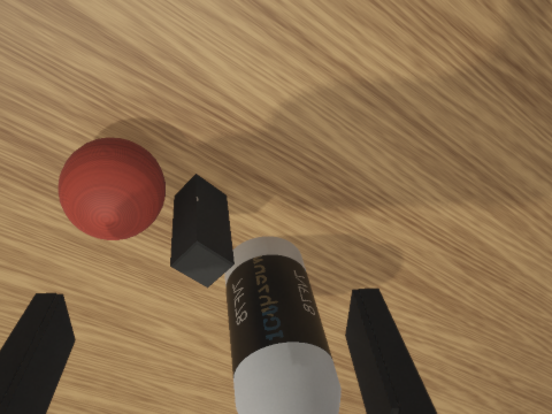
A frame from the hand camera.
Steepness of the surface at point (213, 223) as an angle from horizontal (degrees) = 90
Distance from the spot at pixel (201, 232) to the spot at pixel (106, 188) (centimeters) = 4
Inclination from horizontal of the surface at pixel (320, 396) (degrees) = 69
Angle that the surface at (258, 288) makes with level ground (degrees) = 90
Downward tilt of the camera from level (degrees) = 54
